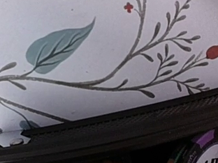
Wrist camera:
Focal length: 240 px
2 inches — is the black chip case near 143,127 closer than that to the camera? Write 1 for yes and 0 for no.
0
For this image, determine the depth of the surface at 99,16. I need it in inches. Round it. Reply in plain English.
The camera is 4 inches from the surface at 99,16.
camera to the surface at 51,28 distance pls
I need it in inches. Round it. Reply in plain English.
Roughly 4 inches from the viewpoint.
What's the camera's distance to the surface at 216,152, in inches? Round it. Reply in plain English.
3 inches or so.
